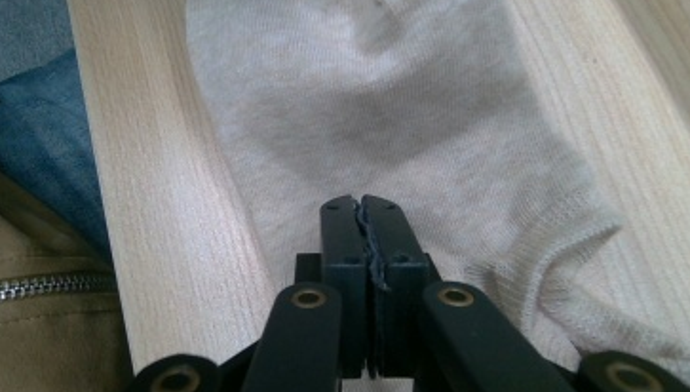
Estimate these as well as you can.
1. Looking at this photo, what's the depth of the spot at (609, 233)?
Depth: 115 millimeters.
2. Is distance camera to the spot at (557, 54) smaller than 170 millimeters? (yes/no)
Yes
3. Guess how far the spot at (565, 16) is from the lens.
Depth: 132 millimeters.
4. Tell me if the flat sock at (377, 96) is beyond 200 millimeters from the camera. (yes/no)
No
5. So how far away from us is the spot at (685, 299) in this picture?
About 111 millimeters from the camera.
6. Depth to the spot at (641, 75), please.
It's roughly 126 millimeters from the lens.
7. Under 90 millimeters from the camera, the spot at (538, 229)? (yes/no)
No
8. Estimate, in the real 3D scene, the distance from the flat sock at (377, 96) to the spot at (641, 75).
Around 78 millimeters, point to point.
